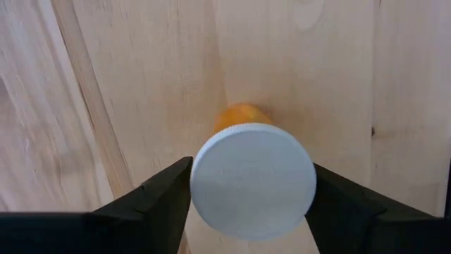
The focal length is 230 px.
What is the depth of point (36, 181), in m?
0.154
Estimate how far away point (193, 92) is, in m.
0.137
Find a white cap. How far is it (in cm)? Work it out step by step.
Pixel: (254, 176)
Edges: (190, 181), (316, 181)
Size in pixels = 316 − 190 = 126 px
Real size ≈ 4.1 cm
Depth = focal length × real size ÷ size in pixels = 230 × 4.1 ÷ 126 = 7.5 cm
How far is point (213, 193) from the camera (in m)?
0.075
